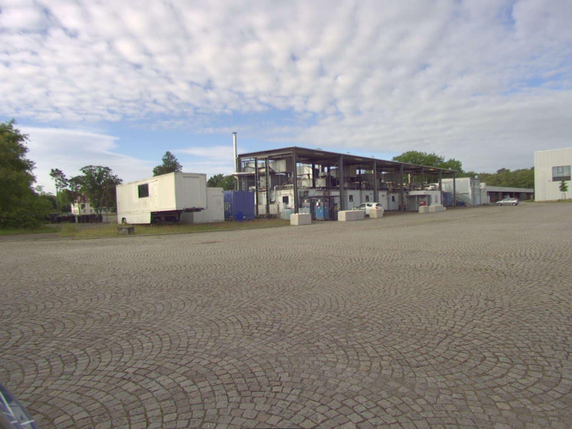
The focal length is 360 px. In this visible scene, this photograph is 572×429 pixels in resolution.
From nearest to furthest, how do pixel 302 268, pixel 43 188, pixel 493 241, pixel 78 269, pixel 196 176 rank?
pixel 302 268 < pixel 78 269 < pixel 493 241 < pixel 196 176 < pixel 43 188

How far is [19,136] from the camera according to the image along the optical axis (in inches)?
1372

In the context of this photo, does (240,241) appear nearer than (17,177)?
Yes

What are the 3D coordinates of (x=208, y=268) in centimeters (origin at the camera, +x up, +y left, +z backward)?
(-130, 193, -882)

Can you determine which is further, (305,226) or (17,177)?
(17,177)

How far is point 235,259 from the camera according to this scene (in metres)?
9.99

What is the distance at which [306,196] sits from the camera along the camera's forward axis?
115ft

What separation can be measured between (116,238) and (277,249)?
43.5 ft

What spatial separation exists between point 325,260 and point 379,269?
1668 millimetres

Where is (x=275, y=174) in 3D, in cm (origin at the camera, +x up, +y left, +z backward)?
(412, 117, -3793)

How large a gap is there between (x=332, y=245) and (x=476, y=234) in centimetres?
559

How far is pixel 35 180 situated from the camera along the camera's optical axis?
40.6 meters

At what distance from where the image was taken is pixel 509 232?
1382 cm

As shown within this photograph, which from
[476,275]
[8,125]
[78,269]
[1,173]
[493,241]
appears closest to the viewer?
[476,275]

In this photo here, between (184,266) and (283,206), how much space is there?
85.4 feet

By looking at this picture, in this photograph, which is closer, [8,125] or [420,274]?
[420,274]

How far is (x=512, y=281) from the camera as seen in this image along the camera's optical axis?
642 centimetres

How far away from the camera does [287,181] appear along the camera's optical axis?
37.7 metres

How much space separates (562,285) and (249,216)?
2761cm

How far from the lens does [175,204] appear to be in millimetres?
23458

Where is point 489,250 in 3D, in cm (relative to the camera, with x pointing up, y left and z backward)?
(-92, -540, -951)

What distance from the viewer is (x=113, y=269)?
9.16 m

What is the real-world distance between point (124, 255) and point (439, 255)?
9590 millimetres
